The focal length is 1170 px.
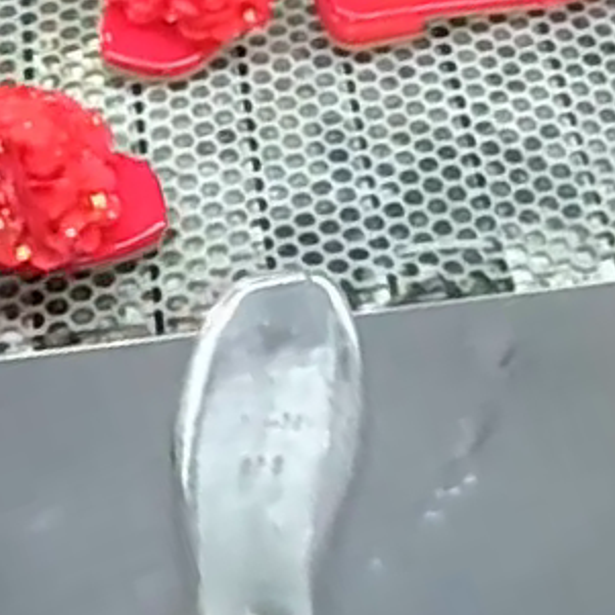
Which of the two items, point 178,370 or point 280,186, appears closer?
point 178,370

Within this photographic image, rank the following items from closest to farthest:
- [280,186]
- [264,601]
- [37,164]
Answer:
1. [264,601]
2. [37,164]
3. [280,186]

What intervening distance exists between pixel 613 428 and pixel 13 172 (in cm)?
33.4

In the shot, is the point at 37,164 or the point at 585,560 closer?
the point at 585,560

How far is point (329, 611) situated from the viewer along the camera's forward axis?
54.3 cm

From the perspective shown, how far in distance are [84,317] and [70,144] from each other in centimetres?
9.5

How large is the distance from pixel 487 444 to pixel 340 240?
154 millimetres

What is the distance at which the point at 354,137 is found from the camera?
0.70 m

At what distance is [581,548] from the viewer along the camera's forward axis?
0.55m

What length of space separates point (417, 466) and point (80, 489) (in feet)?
0.52

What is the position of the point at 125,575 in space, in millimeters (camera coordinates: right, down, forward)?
(-82, 121, 543)

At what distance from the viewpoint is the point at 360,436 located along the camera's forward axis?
563mm

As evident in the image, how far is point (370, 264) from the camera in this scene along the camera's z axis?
65.4 centimetres

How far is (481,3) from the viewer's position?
2.401 feet

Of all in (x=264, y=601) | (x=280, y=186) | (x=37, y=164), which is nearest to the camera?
(x=264, y=601)

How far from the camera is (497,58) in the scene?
0.72 metres

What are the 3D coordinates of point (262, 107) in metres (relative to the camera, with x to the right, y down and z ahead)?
(-0.027, -0.121, 0.704)

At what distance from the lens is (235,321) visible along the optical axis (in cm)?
56.6

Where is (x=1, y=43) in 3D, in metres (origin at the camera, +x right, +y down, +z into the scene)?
(-0.191, -0.165, 0.728)

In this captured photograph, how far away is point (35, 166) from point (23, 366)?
113 millimetres

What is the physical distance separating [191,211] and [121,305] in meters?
0.07

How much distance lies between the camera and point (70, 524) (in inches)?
21.64

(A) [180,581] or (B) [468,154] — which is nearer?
(A) [180,581]
